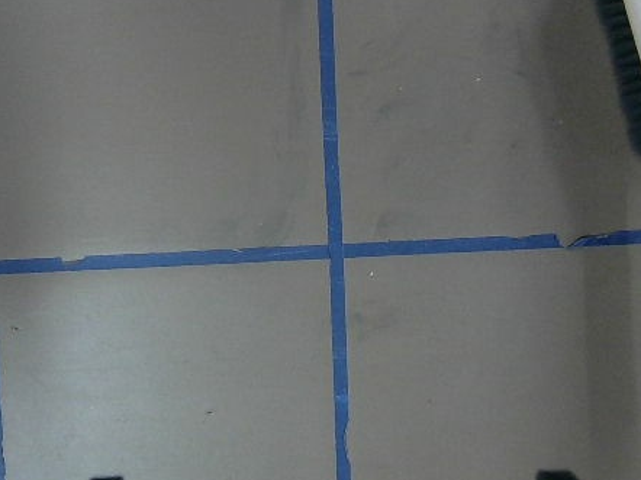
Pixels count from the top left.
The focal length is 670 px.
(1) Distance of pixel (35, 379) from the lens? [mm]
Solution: Roughly 461 millimeters.
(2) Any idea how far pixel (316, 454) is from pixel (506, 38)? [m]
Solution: approx 0.316 meters
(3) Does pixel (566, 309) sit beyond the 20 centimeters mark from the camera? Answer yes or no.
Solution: yes
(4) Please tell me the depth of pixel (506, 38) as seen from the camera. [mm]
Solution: Estimated at 461 millimeters.
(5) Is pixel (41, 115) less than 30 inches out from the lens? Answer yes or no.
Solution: yes
